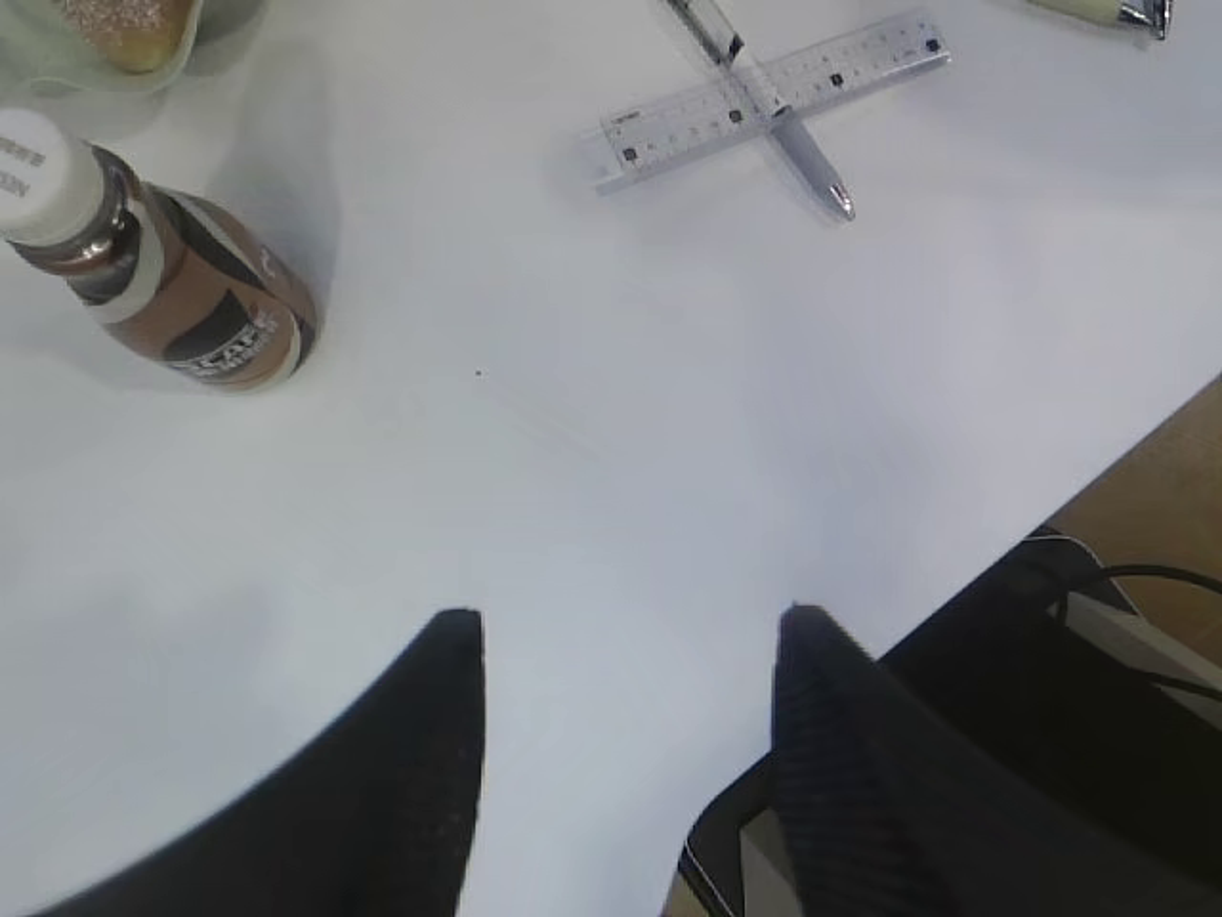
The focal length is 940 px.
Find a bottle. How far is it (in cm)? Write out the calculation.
Position in the image: (176, 277)
Endpoints: (104, 327), (174, 191)
Apparent span = √((174 - 104)² + (327 - 191)²) = 153 px
Real span ≈ 4.7 cm
Depth = focal length · real span / apparent span = 940 · 4.7 / 153 = 28.9 cm
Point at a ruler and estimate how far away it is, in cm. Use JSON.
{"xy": [642, 142], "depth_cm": 40.9}
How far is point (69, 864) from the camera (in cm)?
36.1
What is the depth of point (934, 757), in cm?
8.3
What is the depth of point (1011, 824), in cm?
7.3
